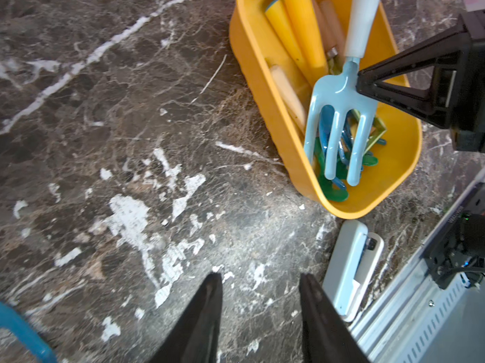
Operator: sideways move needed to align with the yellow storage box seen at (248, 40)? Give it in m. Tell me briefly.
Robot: Just about 0.010 metres left.
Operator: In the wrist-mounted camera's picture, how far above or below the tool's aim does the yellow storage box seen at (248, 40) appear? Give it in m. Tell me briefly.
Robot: Just 0.079 metres up.
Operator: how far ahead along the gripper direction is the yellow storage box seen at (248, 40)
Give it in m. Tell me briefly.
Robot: 0.153 metres.
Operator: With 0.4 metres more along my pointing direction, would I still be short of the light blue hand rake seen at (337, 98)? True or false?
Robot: false
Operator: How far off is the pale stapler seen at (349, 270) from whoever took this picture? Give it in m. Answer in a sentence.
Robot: The pale stapler seen at (349, 270) sits about 0.272 metres away.
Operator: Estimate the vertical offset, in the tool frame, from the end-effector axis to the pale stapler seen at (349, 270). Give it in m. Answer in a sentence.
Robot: For the arm to point straight at the pale stapler seen at (349, 270), its up/down shift in the gripper's frame is 0.148 metres down.
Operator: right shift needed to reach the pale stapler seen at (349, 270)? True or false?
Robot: true
